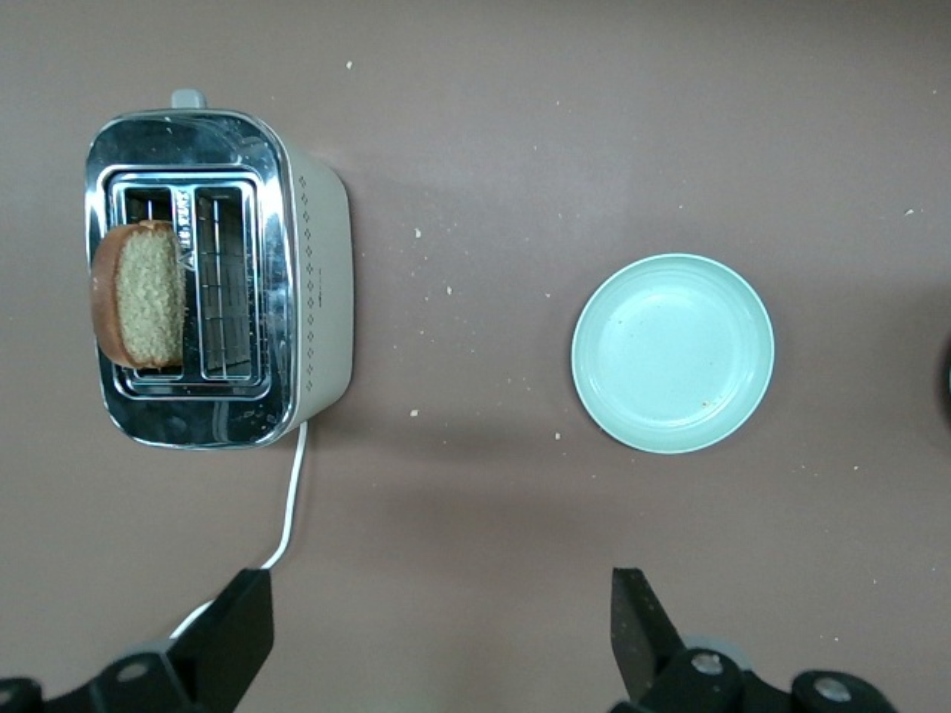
With the gripper not moving, is it right or left that the toaster must go in the image to align with it?
right

gripper needs to avoid the slice — move left or right?
right

i'm wondering: would 30 centimeters forward leave the fingertips short of the toaster?
no

